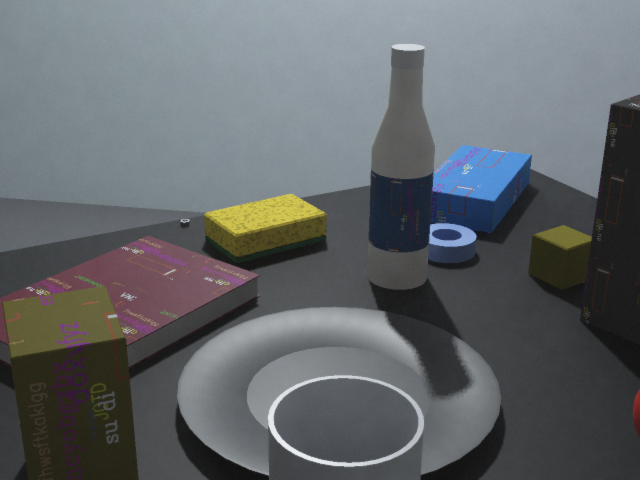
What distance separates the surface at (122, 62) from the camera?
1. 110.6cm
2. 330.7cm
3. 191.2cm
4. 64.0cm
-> 2
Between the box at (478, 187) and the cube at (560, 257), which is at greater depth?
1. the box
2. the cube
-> 1
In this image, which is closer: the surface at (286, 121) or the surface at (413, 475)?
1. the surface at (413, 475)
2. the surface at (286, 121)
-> 1
